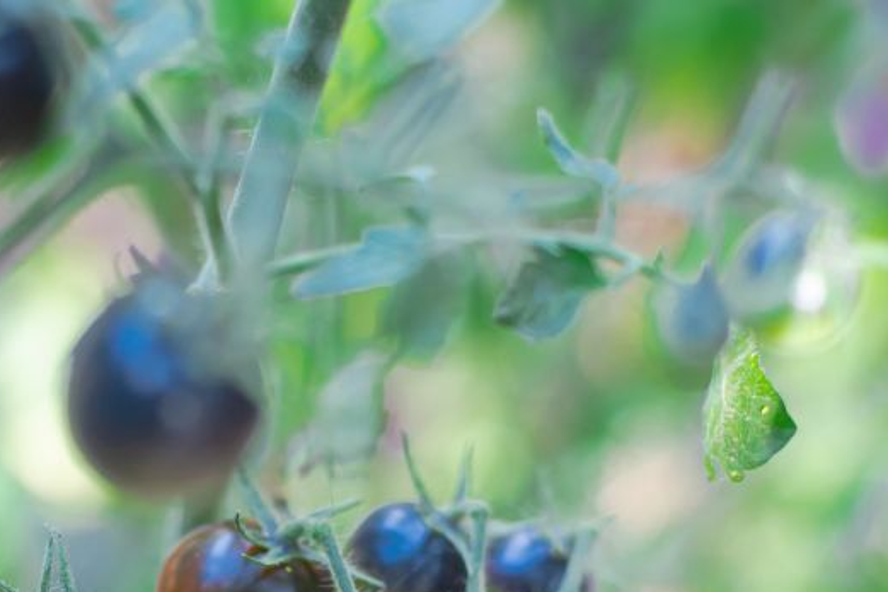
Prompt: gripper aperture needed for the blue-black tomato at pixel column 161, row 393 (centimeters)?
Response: about 2.7 cm

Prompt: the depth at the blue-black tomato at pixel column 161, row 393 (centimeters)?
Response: about 36.3 cm

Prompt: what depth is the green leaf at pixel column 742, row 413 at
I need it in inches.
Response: about 12.5 in

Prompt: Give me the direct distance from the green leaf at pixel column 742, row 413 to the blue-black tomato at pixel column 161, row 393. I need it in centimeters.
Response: about 9.0 cm

